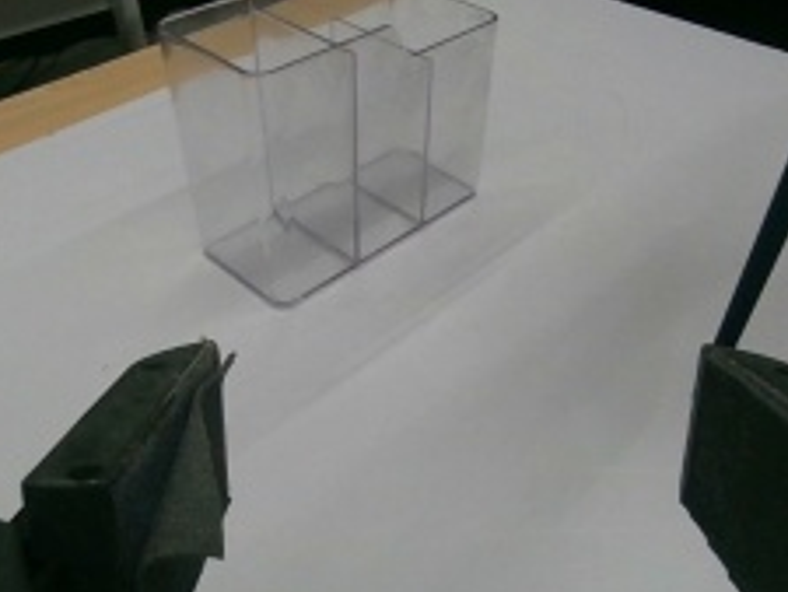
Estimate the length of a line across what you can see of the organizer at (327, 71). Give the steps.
Real size: about 13.2 cm
Opposite edges: (191, 172), (488, 77)
Apparent size = sqrt((488 - 191)^2 + (172 - 77)^2) = 312 px
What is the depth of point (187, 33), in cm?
27.6
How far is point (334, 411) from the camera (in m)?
0.276
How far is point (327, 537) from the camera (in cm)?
23.9
